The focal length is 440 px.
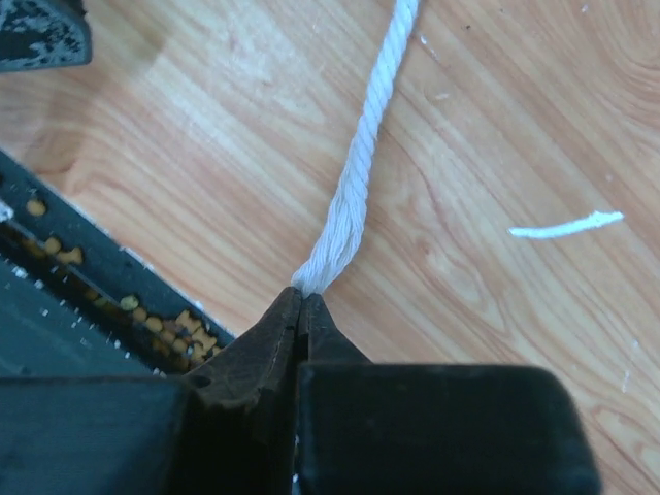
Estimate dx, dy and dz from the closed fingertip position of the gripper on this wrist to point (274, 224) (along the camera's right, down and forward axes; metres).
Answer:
(-0.009, -0.025, 0.001)

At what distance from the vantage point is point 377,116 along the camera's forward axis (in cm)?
13.4

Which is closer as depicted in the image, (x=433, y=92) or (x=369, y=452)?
(x=369, y=452)

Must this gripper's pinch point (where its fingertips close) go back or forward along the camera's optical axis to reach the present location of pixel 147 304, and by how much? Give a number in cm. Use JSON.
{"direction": "forward", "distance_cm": 3.9}

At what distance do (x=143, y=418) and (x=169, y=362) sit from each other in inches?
6.62

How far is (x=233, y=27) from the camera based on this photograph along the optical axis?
129 millimetres

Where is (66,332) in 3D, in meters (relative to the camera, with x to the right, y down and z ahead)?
(-0.106, 0.034, 0.174)

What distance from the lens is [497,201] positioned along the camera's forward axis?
0.462ft

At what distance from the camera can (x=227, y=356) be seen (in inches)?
3.48

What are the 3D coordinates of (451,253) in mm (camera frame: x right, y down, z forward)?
(40, 2, 148)

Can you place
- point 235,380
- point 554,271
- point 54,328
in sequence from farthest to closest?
point 54,328 → point 554,271 → point 235,380

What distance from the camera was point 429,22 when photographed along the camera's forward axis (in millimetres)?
124

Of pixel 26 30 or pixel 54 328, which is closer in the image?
pixel 26 30

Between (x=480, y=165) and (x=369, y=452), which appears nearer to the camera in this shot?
(x=369, y=452)

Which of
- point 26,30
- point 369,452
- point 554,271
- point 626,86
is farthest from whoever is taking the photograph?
point 554,271

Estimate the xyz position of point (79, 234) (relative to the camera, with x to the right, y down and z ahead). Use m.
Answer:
(-0.103, -0.005, 0.179)

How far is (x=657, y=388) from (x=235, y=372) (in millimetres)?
159

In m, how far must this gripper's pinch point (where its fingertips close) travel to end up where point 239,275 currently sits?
0.025

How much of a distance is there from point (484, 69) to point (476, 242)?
0.053m

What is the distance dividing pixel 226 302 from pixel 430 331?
2.95 inches

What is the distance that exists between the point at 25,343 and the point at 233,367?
144 millimetres

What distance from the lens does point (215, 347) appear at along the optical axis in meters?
0.192

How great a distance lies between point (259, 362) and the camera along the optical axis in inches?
3.35

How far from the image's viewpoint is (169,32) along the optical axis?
0.131m

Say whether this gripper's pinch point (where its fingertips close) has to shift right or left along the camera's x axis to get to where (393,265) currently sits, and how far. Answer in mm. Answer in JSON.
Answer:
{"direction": "right", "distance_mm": 31}

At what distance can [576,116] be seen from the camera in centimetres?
13.0
